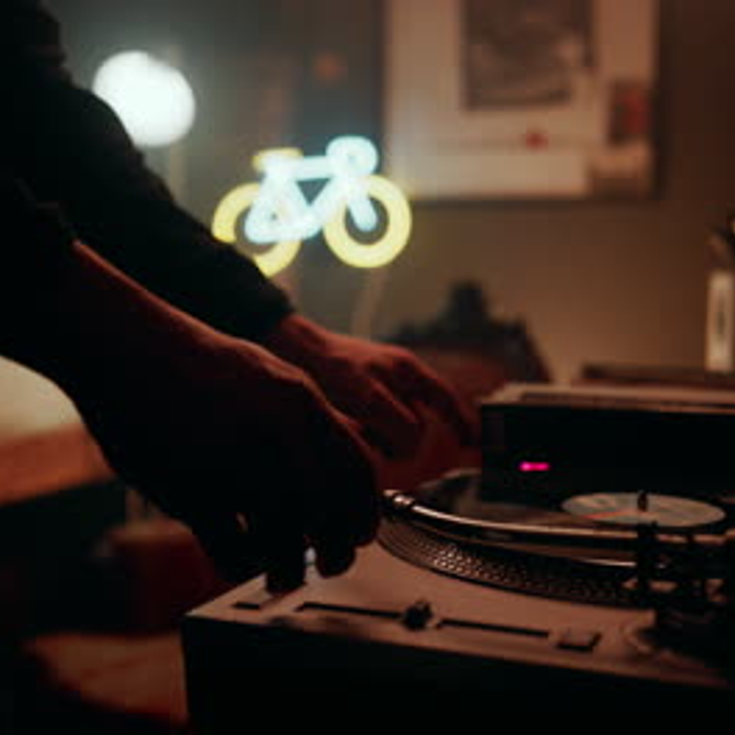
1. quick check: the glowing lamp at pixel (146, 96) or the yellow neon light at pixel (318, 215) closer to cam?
yellow neon light
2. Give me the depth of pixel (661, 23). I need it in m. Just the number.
3.07
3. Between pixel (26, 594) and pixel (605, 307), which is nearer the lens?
pixel (605, 307)
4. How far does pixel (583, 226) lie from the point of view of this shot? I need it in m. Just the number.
3.22
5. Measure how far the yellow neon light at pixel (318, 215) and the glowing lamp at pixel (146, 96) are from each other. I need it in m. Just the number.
1.01
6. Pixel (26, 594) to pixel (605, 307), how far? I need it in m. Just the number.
1.71
